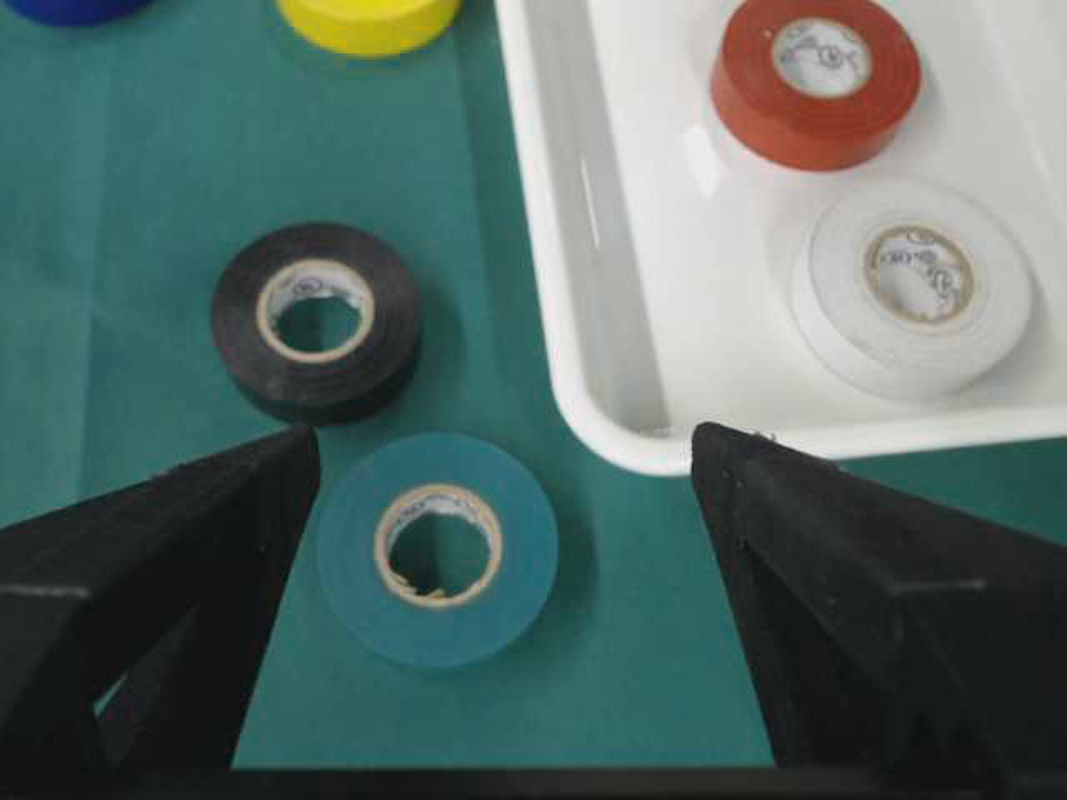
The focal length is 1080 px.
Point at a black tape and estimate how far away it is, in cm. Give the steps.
Location: (250, 357)
Endpoints: (212, 335), (421, 312)
Size in pixels = √((421 - 212)² + (335 - 312)²) = 210 px
True size ≈ 6.5 cm
Distance = focal length · true size / size in pixels = 1080 · 6.5 / 210 = 33.4 cm
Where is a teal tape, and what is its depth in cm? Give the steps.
Location: (509, 574)
Endpoints: (323, 589), (553, 512)
Size in pixels = √((553 - 323)² + (589 - 512)²) = 243 px
True size ≈ 7.0 cm
Distance = focal length · true size / size in pixels = 1080 · 7.0 / 243 = 31.1 cm
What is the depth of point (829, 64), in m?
0.399
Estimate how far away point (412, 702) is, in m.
0.313
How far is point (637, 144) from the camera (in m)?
0.395
